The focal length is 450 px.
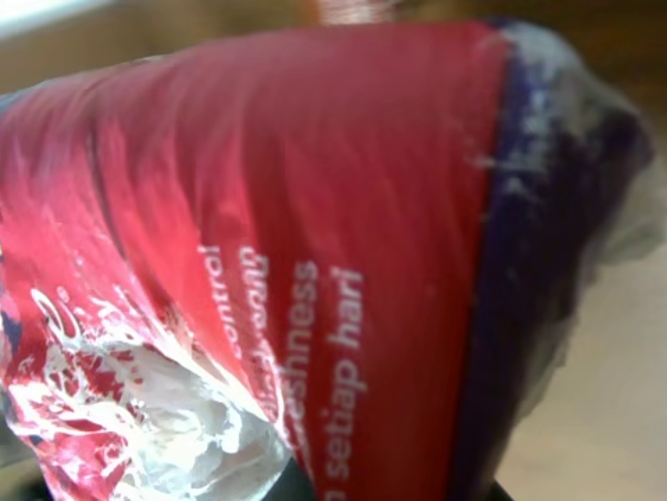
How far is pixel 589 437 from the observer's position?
21.2 cm

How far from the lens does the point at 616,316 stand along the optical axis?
0.514 feet

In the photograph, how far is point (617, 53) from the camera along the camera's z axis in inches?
4.31

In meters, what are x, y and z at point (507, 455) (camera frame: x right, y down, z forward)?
(0.126, 0.148, 0.316)

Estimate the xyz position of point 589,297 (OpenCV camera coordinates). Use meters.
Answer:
(0.097, 0.018, 0.163)

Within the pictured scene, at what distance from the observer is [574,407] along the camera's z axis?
0.210 m

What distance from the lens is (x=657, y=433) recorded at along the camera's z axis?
16.8cm

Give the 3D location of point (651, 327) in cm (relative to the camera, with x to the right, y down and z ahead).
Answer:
(10.9, 2.6, 14.5)

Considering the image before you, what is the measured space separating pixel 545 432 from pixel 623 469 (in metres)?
0.049

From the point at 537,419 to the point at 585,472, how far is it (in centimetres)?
3.5

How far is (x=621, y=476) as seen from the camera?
20.6 cm

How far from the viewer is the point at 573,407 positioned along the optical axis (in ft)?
0.692

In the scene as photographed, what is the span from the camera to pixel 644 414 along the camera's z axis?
170 millimetres

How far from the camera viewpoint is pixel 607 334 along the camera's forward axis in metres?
0.165
